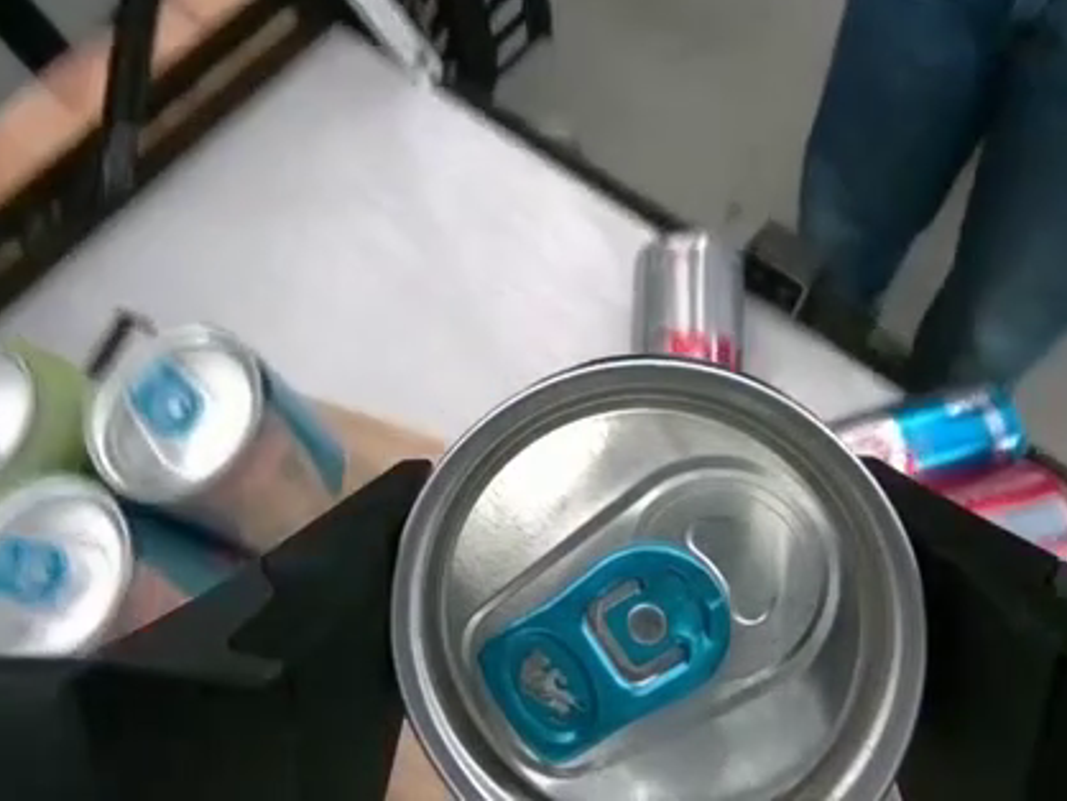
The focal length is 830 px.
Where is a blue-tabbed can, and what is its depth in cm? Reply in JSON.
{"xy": [948, 434], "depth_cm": 43.1}
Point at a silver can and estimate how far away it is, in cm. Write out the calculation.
Location: (659, 605)
Edge pixels: (396, 579), (917, 579)
Size in pixels = 917 − 396 = 521 px
Physical size ≈ 5.0 cm
Depth = focal length × physical size ÷ size in pixels = 830 × 5.0 ÷ 521 = 8.0 cm
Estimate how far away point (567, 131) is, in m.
1.62
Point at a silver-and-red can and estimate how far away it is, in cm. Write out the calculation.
Location: (687, 274)
Edge pixels: (635, 296), (740, 300)
Size in pixels = √((740 − 635)² + (300 − 296)²) = 105 px
Physical size ≈ 6.0 cm
Depth = focal length × physical size ÷ size in pixels = 830 × 6.0 ÷ 105 = 47.4 cm
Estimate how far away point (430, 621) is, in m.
0.08
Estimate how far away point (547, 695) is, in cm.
8.1
